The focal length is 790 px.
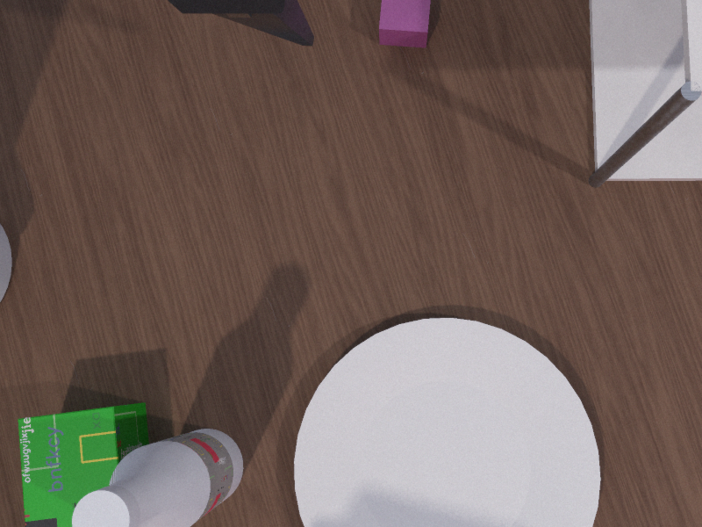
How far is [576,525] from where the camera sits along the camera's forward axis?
23.41 inches

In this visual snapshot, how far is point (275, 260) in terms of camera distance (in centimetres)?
65.1

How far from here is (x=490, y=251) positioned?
25.31 inches

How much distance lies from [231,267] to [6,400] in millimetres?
215

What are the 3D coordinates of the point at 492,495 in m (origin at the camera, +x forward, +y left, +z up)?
(0.613, -0.111, -0.181)

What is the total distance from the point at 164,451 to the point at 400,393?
0.21 meters

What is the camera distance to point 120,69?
68.1 centimetres

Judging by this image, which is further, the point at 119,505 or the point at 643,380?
the point at 643,380

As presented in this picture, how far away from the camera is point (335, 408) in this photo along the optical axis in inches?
24.35

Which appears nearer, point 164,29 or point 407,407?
point 407,407

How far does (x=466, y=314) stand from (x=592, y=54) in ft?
0.80

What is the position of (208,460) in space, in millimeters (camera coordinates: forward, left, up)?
(530, 96, -133)

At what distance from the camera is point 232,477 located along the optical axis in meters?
0.59

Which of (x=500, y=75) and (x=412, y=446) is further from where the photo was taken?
(x=500, y=75)

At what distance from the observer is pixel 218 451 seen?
570mm

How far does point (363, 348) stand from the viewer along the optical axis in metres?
0.62

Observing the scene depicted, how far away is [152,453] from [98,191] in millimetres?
271
